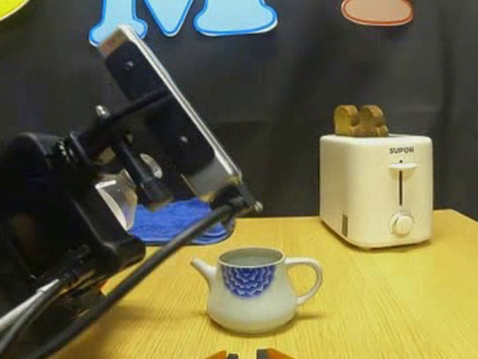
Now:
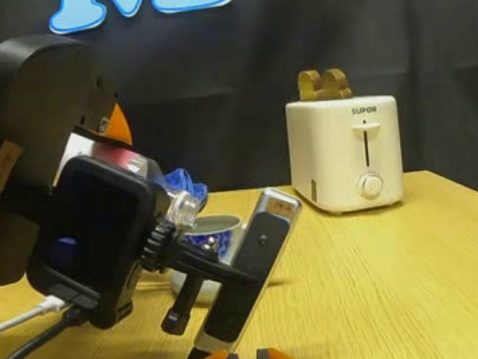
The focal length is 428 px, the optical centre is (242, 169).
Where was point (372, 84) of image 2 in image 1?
[407, 120]
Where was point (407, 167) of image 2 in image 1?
[436, 206]
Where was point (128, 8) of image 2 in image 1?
[169, 27]
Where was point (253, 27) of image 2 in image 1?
[292, 56]
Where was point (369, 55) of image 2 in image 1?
[405, 92]
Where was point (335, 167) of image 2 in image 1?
[368, 204]
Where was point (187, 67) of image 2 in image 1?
[225, 91]
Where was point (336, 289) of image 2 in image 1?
[369, 325]
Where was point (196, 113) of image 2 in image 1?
[231, 138]
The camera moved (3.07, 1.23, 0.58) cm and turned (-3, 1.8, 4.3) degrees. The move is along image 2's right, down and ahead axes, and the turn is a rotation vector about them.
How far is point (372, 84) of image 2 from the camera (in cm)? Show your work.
Same point in image 1: (407, 120)
Lens distortion: too large to triangulate
Depth by eye: about 76.2 cm
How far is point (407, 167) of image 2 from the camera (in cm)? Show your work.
Same point in image 1: (436, 206)
Lens distortion: too large to triangulate
Depth by eye: about 79.1 cm
